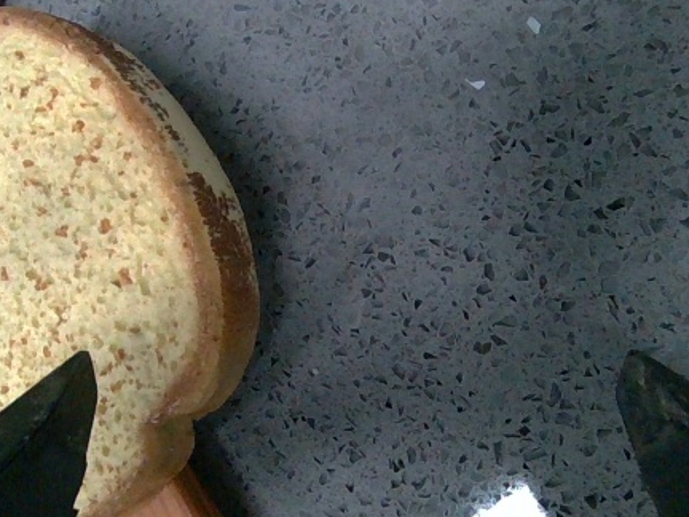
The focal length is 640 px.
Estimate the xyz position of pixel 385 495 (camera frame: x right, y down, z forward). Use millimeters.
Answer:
(8, 50, 138)

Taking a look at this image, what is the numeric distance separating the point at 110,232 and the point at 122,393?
0.103ft

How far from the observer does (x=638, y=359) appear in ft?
0.339

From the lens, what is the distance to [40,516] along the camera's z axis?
0.269 ft

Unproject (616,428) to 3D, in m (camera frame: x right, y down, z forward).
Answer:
(0.049, 0.031, 0.122)

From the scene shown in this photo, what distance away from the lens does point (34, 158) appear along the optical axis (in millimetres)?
128

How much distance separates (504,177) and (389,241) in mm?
27

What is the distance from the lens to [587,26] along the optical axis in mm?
123

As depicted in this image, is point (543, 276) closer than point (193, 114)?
Yes

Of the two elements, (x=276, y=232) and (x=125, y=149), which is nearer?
(x=125, y=149)

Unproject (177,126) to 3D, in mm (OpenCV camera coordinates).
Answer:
(-32, -25, 120)

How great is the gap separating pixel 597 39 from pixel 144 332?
10.2 centimetres

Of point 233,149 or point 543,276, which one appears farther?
point 233,149

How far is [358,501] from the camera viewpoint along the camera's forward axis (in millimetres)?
140

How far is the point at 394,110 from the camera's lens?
13.7cm

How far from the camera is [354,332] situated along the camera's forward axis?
0.141m

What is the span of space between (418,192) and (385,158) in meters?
0.011

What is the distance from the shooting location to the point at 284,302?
0.147 m

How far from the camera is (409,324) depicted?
0.447ft

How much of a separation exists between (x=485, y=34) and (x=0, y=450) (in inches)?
4.45

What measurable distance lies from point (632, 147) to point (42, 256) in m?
0.118
